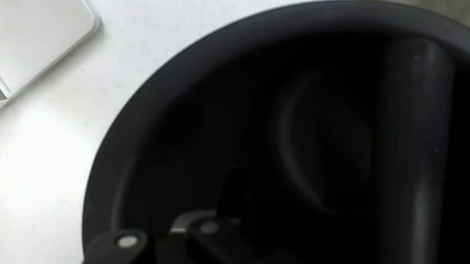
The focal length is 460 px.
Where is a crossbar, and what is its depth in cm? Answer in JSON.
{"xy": [414, 158], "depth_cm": 15.7}
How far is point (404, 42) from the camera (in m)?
0.148
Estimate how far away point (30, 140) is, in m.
0.366
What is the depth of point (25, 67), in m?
0.328
